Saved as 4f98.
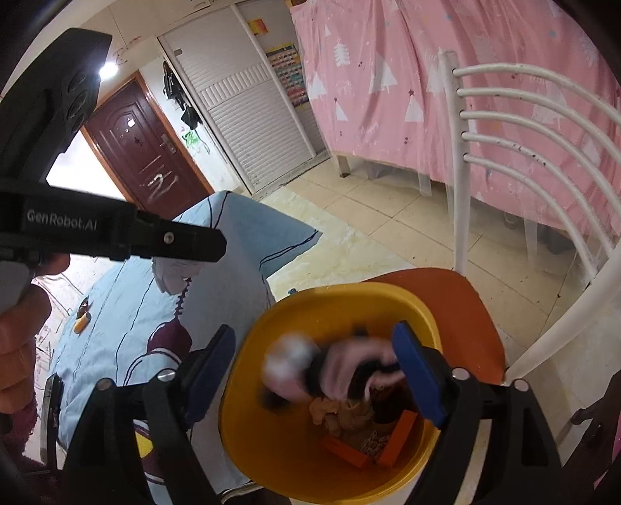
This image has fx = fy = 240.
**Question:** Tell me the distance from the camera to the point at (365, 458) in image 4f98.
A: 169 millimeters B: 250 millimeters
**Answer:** B

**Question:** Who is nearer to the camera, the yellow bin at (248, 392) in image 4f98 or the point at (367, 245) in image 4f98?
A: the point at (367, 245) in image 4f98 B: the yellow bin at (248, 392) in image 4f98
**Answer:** B

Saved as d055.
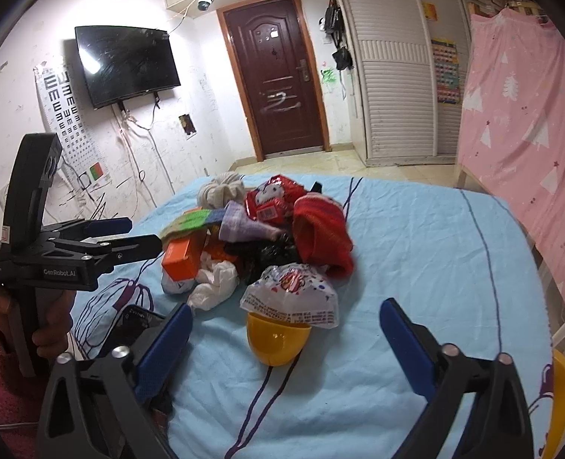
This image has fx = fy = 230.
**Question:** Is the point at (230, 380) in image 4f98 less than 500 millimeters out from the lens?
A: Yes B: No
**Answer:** A

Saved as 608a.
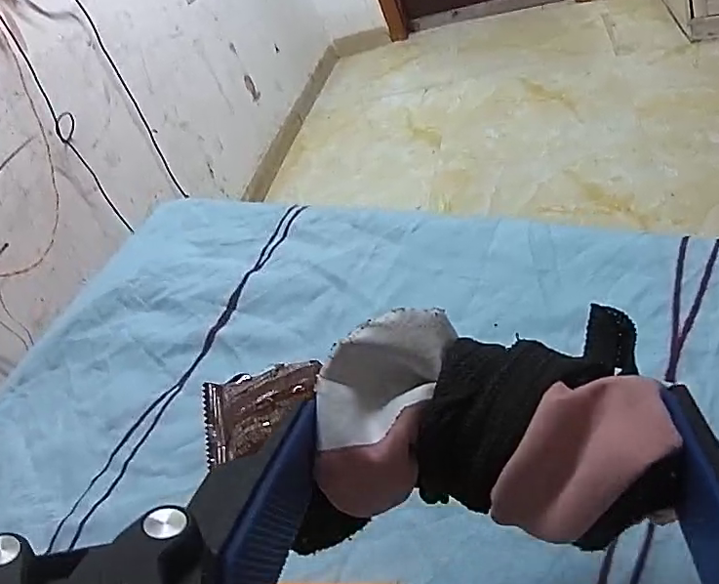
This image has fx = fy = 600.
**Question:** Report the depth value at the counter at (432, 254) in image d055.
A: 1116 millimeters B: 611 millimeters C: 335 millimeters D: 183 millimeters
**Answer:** D

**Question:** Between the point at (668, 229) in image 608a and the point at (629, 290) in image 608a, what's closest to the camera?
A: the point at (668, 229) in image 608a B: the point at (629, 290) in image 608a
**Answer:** B

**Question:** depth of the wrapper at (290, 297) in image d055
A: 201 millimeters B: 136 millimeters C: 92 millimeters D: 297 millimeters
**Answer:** B

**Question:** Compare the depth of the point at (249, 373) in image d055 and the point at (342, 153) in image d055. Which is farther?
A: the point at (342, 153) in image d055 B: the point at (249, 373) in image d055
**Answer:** A

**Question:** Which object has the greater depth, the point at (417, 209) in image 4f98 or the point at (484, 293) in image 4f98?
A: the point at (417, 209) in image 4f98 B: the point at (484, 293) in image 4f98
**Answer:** A

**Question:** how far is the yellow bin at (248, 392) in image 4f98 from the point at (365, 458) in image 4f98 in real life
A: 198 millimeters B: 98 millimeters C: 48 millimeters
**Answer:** A

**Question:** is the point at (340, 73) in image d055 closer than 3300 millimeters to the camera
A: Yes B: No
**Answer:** A

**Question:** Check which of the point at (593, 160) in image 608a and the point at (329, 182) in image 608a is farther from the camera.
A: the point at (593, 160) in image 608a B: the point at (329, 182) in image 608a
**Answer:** B

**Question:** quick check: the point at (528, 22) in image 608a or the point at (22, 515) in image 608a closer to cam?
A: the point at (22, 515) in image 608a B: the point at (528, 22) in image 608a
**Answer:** A

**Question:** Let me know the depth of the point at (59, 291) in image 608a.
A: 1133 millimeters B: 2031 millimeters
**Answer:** A

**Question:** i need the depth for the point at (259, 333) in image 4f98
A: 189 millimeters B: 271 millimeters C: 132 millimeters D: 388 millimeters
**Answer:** B

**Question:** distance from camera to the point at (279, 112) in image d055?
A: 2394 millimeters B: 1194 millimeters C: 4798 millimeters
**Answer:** A

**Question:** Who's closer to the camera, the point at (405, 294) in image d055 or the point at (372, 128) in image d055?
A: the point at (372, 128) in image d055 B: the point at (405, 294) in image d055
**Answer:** B

